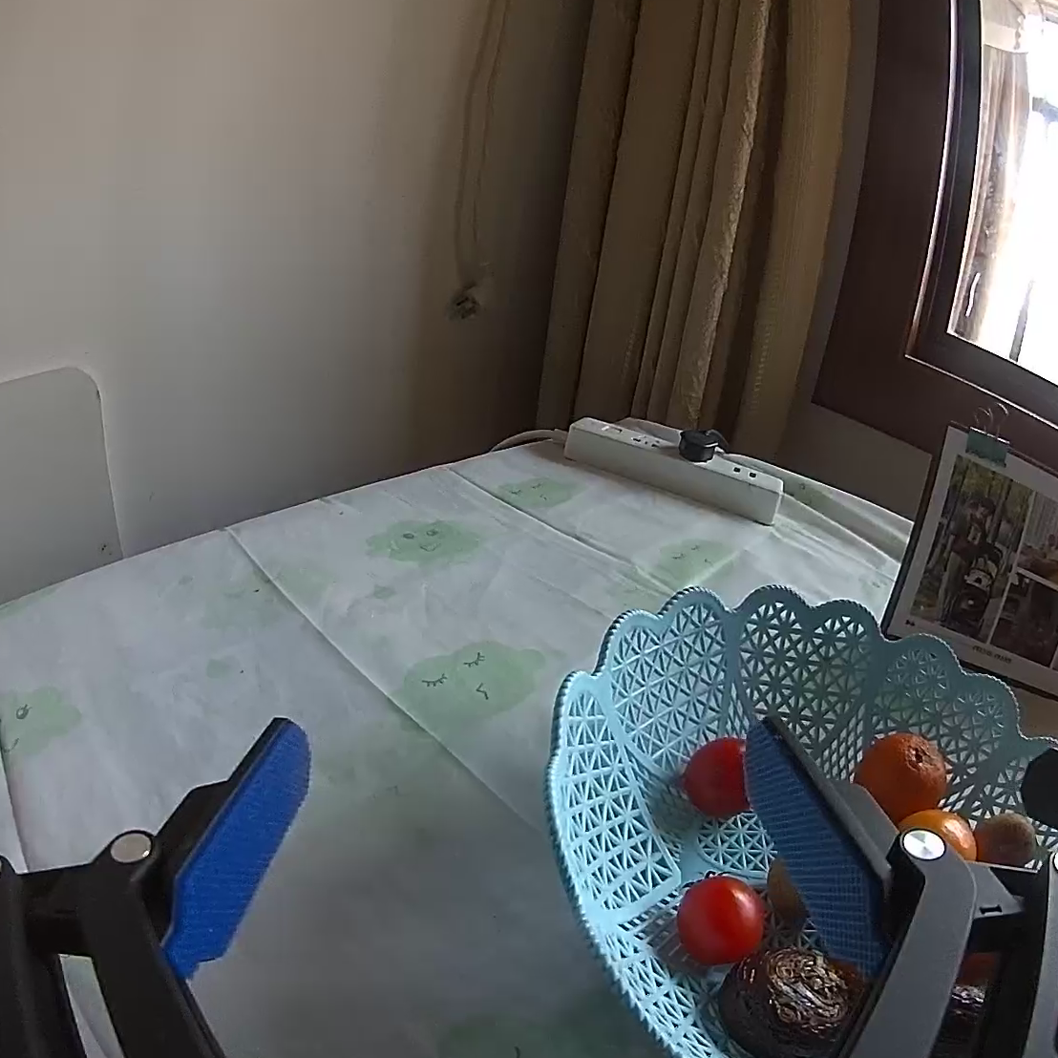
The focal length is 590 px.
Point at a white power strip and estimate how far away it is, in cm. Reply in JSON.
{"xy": [727, 485], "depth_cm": 44.5}
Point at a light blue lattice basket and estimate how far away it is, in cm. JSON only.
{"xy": [684, 674], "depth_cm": 21.3}
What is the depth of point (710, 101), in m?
0.533
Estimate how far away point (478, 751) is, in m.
0.206
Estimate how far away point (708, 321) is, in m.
0.653
